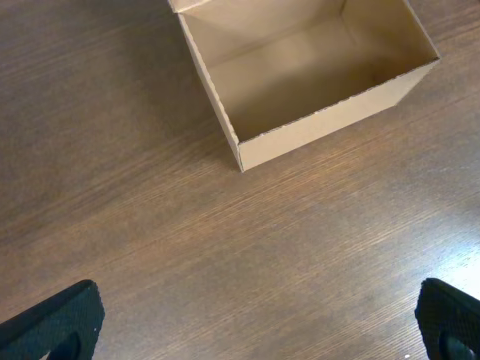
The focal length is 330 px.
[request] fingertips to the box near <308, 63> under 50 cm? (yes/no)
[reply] yes
